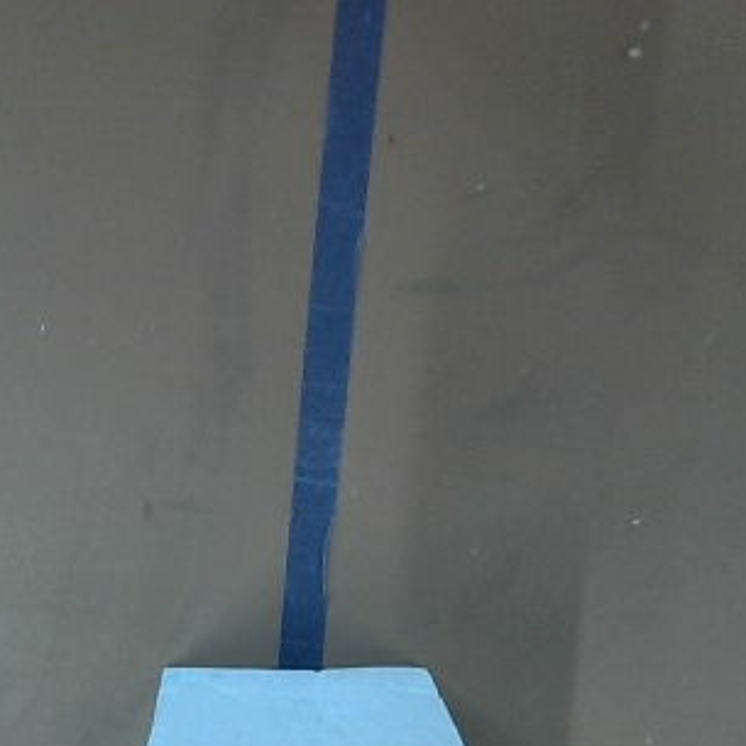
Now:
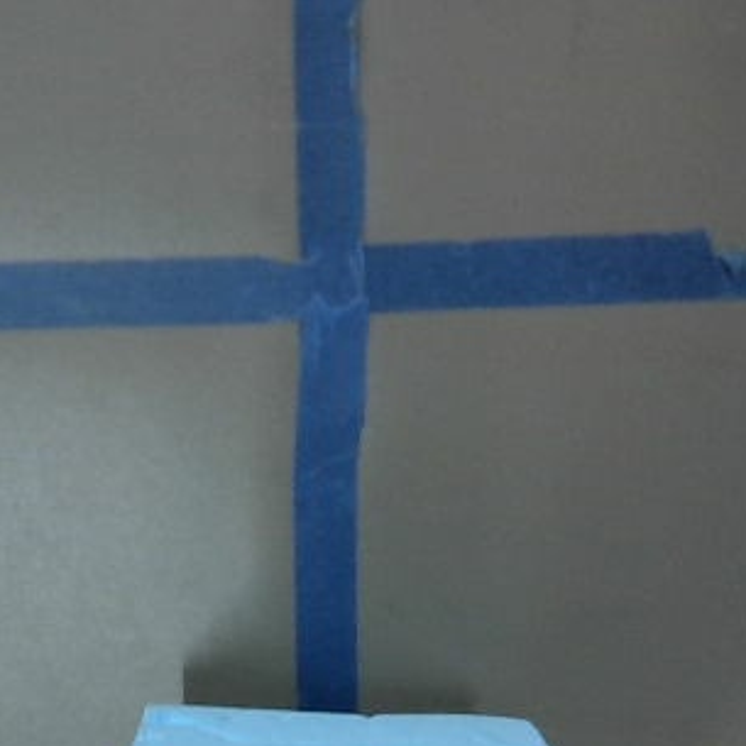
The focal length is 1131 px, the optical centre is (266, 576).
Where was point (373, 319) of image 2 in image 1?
out of view
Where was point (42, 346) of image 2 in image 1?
out of view
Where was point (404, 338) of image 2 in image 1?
out of view
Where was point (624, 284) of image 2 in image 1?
out of view
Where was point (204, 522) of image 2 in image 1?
out of view
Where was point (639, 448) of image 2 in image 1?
out of view
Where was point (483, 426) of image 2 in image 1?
out of view
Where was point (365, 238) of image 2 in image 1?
out of view
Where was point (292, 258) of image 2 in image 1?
out of view
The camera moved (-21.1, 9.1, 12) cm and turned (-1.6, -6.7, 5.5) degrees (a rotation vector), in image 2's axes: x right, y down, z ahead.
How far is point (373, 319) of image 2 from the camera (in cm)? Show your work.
Same point in image 1: out of view, so can't triangulate
Estimated depth ≈ 16.8 cm
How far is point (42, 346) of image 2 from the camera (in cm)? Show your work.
Same point in image 1: out of view, so can't triangulate
Estimated depth ≈ 17.3 cm
